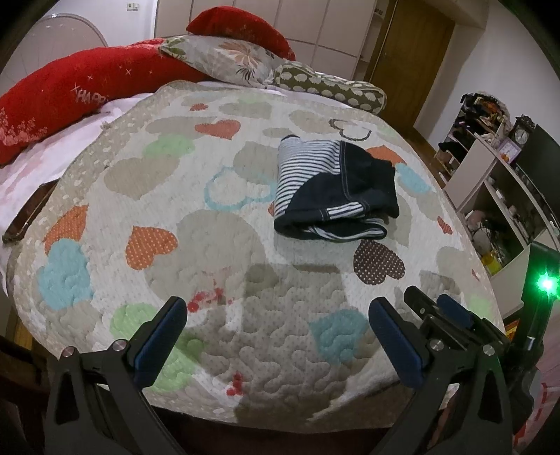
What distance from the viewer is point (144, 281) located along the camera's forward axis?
17.3 centimetres

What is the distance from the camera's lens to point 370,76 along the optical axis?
1961 mm

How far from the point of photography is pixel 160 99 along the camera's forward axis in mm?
439

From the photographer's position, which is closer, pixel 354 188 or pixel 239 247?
pixel 239 247

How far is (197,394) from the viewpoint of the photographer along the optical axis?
0.14m

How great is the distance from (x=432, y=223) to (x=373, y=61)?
273.0 centimetres

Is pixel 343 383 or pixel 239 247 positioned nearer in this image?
pixel 343 383

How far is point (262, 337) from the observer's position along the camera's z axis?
0.17m

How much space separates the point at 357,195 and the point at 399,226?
102 mm

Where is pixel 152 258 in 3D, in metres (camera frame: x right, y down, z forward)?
(-0.125, 0.024, 0.188)

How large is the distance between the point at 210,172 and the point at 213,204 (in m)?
0.07

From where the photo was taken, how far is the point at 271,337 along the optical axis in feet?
0.56

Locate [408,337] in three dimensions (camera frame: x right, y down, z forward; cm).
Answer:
(5.4, 4.2, 7.0)

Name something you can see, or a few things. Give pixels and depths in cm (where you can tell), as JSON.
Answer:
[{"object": "spotted bolster", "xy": [329, 87], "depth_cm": 60.8}, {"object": "phone", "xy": [28, 216]}, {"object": "floral pillow", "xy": [227, 56], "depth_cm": 51.5}, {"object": "pants", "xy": [332, 185], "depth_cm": 24.4}, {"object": "heart-patterned quilt", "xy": [217, 196], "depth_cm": 25.7}]

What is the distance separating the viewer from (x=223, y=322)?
0.17 m

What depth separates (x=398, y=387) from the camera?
152mm

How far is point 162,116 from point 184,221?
34.5 centimetres

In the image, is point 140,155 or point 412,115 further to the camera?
point 412,115
